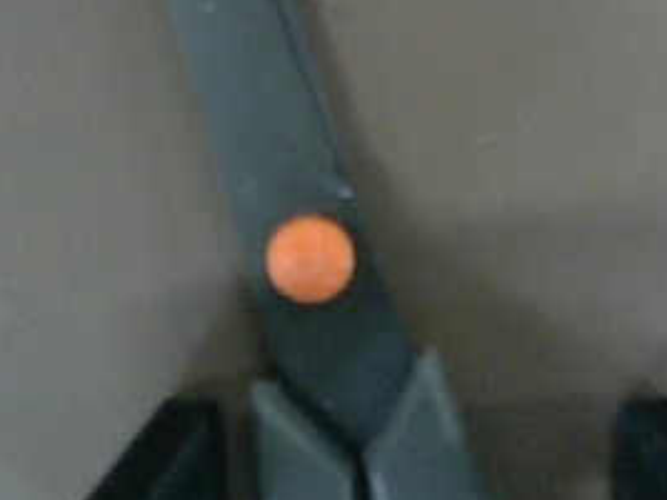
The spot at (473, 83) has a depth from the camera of 14.4 cm.
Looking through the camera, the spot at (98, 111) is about 14.6 cm away.
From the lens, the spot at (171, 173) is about 14.9 cm away.
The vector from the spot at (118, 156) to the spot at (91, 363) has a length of 2.8 cm.
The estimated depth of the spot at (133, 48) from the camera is 14.4 cm.
